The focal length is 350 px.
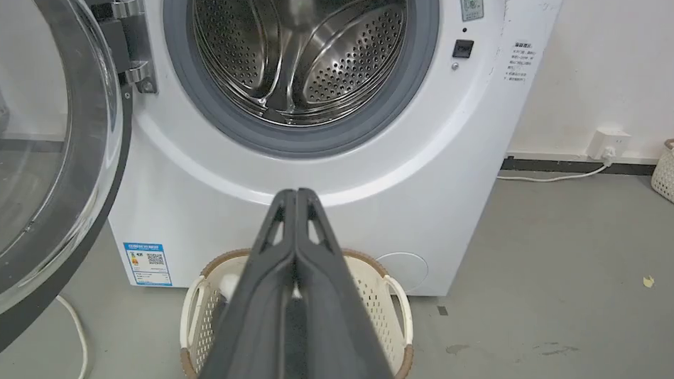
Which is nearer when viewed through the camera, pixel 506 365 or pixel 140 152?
pixel 140 152

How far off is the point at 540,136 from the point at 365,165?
85.5 cm

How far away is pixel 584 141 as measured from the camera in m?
1.148

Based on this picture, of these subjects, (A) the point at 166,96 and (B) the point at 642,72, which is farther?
(B) the point at 642,72

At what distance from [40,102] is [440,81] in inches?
17.72

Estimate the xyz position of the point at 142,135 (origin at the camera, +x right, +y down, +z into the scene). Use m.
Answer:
(-0.272, -0.075, 0.458)

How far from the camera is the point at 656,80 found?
1.044m

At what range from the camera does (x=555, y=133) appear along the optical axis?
3.694 ft

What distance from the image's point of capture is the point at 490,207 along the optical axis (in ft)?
3.318

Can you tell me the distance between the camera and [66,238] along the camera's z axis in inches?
10.75

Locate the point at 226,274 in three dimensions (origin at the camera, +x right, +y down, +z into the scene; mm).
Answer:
(-177, 137, 545)

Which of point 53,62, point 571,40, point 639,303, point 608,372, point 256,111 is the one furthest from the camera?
point 571,40

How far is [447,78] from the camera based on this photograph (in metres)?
0.466

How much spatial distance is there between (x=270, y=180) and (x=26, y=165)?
0.996 feet

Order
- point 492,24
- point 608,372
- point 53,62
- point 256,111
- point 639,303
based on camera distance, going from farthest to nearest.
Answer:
point 639,303
point 608,372
point 256,111
point 492,24
point 53,62

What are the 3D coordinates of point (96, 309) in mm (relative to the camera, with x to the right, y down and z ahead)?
(-450, 228, 610)

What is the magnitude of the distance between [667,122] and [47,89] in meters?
1.557

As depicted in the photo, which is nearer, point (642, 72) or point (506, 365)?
point (506, 365)

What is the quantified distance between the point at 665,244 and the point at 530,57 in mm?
846

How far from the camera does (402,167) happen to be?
0.530m

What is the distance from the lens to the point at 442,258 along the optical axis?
0.630 meters

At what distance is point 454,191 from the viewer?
545 millimetres

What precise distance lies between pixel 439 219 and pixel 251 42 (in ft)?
1.781
